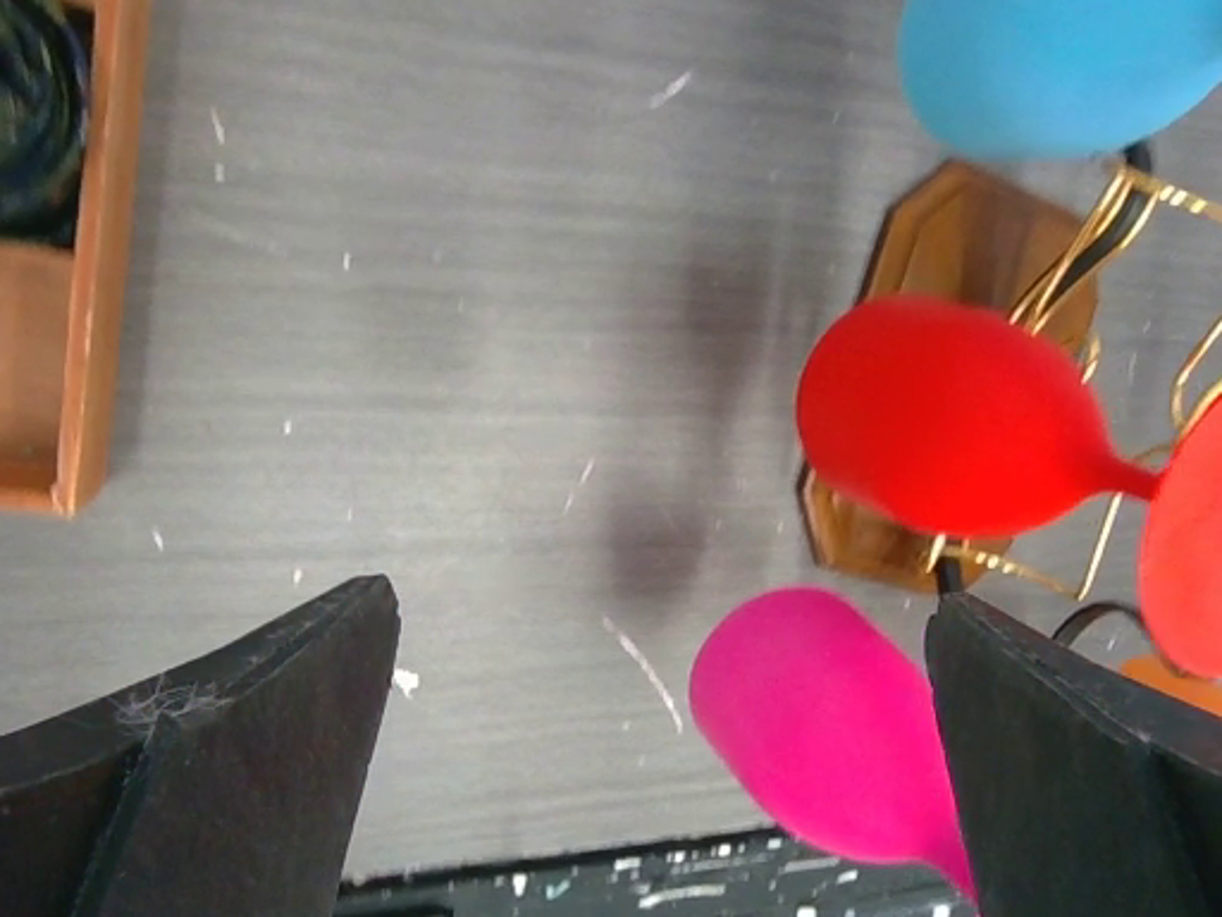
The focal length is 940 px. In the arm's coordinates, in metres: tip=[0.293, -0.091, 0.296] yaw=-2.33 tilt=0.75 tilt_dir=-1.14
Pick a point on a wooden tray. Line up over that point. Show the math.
Wooden tray: at (13, 321)
Going straight down, the gripper lands at: (452, 411)
Gap right in the picture ≈ -0.161 m
Gap up in the picture ≈ 0.039 m
Picture right, in the arm's axes = (cos(yaw), sin(yaw)) = (cos(-2.33), sin(-2.33)) = (-0.688, -0.725)
Picture up, in the arm's axes = (-sin(yaw), cos(yaw)) = (0.725, -0.688)
Move = gap right · picture right + gap up · picture up = -0.161 · (-0.688, -0.725) + 0.039 · (0.725, -0.688) = (0.139, 0.090) m
New position = tip + move = (0.293, -0.091) + (0.139, 0.090) = (0.432, -0.001) m
Distance to move = √(0.139² + 0.090²) = 0.166 m
Lined up already (within 0.02 m)? 0.166 ≥ 0.02, so no
